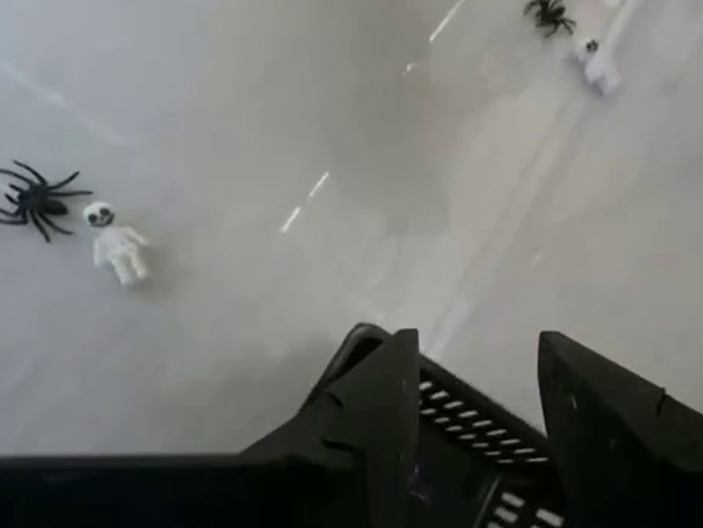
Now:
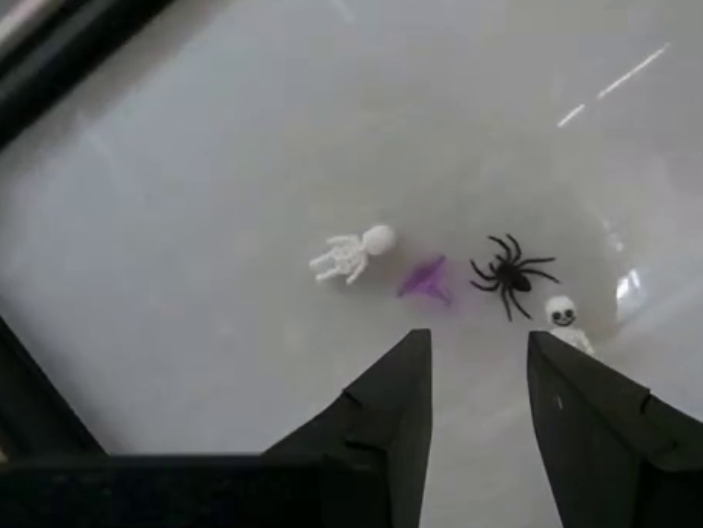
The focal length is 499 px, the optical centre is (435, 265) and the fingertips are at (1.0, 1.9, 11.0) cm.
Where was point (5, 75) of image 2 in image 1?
out of view
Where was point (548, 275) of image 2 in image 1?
[82, 191]
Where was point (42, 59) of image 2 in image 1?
out of view
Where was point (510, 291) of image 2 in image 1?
[41, 216]
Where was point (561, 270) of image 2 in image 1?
[89, 182]
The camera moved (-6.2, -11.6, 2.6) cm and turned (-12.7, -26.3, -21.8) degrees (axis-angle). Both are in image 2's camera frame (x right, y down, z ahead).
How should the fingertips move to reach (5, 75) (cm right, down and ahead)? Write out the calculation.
Match in image 1: out of view, so can't triangulate
Depth ≈ 20.4 cm
Right of the camera ≈ -17.9 cm
Down from the camera ≈ -7.9 cm
From the fingertips = (right, down, depth) - fingertips = (-17.9, -7.9, 20.4) - (1.0, 1.9, 11.0) = (-18.9, -9.8, 9.4) cm
Between the fingers? no
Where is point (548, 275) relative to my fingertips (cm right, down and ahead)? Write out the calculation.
Match in image 1: (82, 191)
Lens distortion: small
Corrected for the turn = (82, 191) rotated by (12.7, 26.3, 21.8) degrees = (403, 20)
Parallax in y = 20 - 275 = -255 px
Pixels from centre = 20 - 265 = -245 px
Depth = (focal length * move down - pixels from centre * move ahead) / parallax = (499 * (-11.6) - (-245) * 2.6) / (-255) = (-5788.4 - (-637)) / (-255) = -5151.4 / (-255) = 20.2 cm
Right of the camera = (x - centre x) * depth / focal length = (548 - 435) * 20.2 / 499 = 4.6 cm
Down from the camera = (y - centre y) * depth / focal length = (275 - 265) * 20.2 / 499 = 0.4 cm
From the fingertips = (right, down, depth) - fingertips = (4.6, 0.4, 20.2) - (1.0, 1.9, 11.0) = (3.6, -1.5, 9.2) cm
Between the fingers? no
